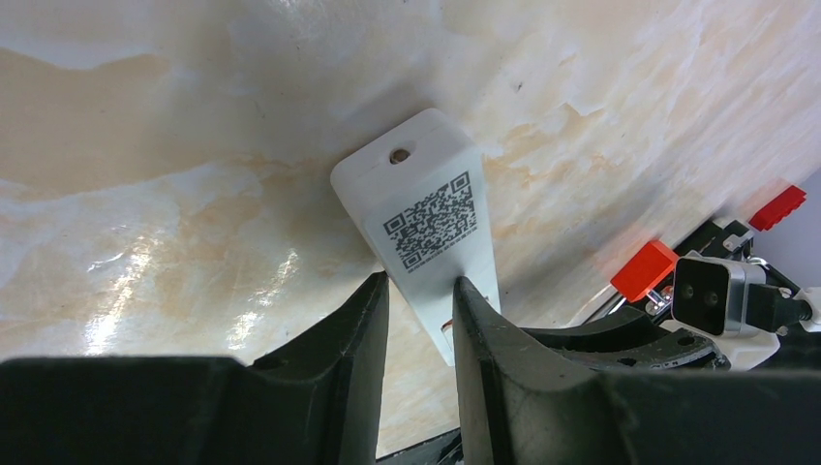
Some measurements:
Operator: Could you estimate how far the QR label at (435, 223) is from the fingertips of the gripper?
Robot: Approx. 4.2 centimeters.
